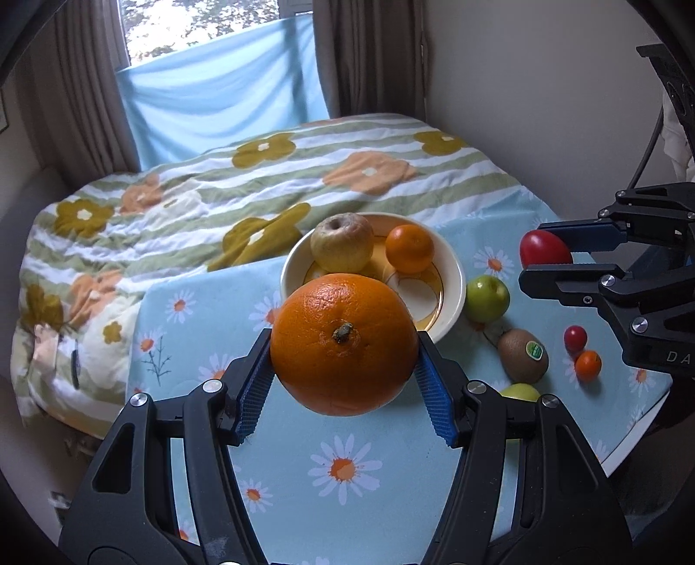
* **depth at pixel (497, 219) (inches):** 14.9
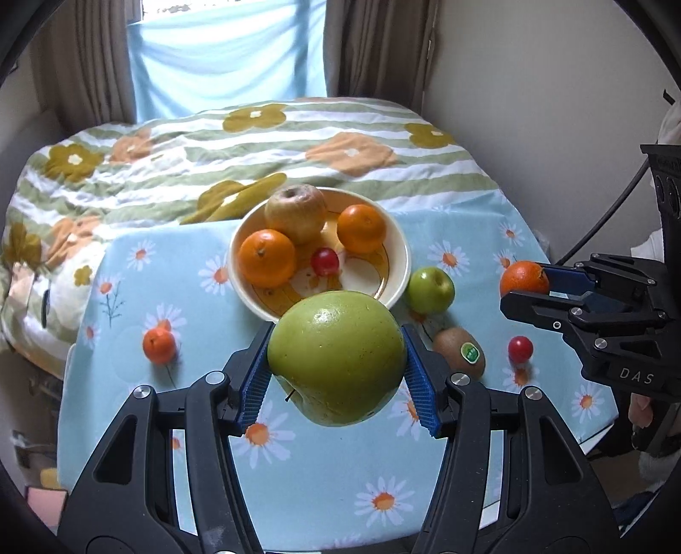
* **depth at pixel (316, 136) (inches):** 33.3
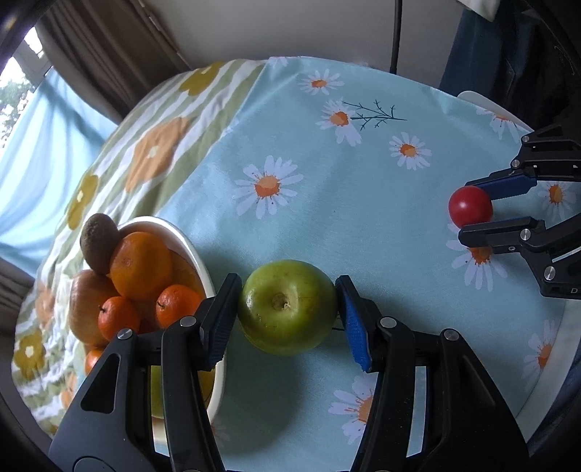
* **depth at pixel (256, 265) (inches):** 6.3
